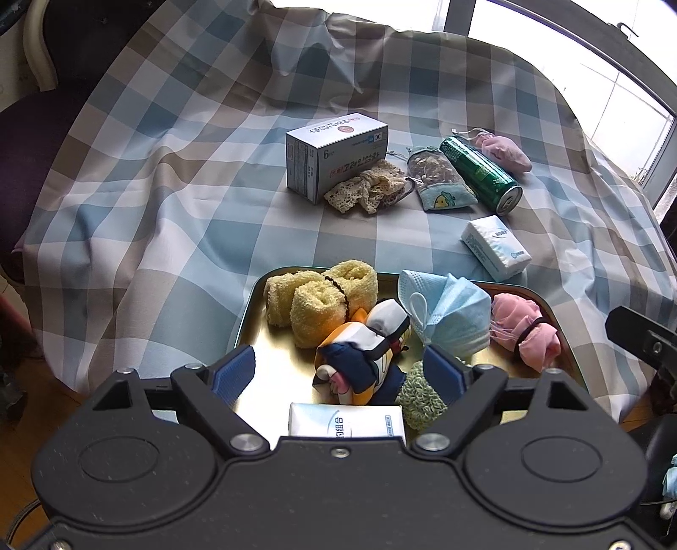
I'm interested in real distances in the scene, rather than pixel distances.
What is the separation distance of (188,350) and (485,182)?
406 millimetres

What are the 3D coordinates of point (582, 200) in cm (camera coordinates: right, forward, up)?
(47.7, 48.0, 14.8)

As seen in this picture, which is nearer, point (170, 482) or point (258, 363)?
point (170, 482)

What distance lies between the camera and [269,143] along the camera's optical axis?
46.7 centimetres

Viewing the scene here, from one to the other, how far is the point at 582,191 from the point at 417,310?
0.570 metres

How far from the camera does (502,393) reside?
0.084 m

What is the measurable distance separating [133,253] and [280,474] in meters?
0.337

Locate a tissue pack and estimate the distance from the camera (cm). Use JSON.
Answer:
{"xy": [347, 421], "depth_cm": 17.8}

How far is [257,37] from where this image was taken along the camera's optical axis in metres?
0.508

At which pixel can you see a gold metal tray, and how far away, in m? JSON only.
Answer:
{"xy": [271, 359], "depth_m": 0.252}

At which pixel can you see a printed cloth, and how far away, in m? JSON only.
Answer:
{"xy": [364, 351], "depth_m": 0.207}

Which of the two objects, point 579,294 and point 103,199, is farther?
point 103,199

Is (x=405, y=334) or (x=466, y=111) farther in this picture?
(x=466, y=111)

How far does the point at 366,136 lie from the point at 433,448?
36.2 centimetres

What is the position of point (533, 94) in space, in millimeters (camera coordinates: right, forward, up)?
(454, 555, 428)

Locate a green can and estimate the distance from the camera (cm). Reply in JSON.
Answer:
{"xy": [482, 173], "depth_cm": 39.5}

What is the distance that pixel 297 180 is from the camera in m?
0.370

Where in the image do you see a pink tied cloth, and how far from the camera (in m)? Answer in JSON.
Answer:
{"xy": [529, 330], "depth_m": 0.262}

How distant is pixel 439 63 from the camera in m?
0.551

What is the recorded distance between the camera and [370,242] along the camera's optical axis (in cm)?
34.2

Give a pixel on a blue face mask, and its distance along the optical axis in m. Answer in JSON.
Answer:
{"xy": [452, 313], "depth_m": 0.212}

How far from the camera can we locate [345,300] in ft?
0.845

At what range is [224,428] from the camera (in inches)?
2.49
